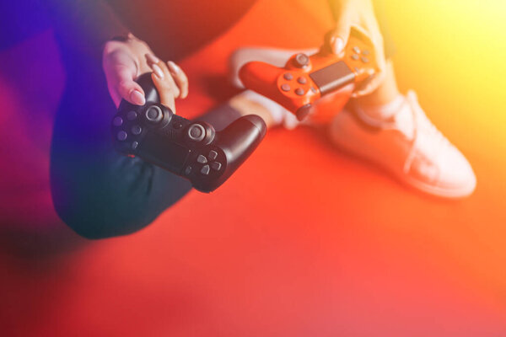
How far away does the white sneaker @ 407,148 sit from the point where this was shot?
[a] 133.4 cm [b] 83.4 cm [c] 32.6 cm [d] 52.1 cm
[b]
How far away does the orange gamepad @ 314,77 sit from the point where this was shot?
[a] 33.4 cm [b] 69.7 cm
[b]
How far away does the spot at 18,125 sit from the point where this was shot?
[a] 19.8 cm [b] 10.2 cm [c] 74.4 cm [d] 38.4 cm
[c]
How far away does the spot at 105,46 sit from the point where this was shot?
[a] 69.1 cm [b] 140.8 cm
[a]
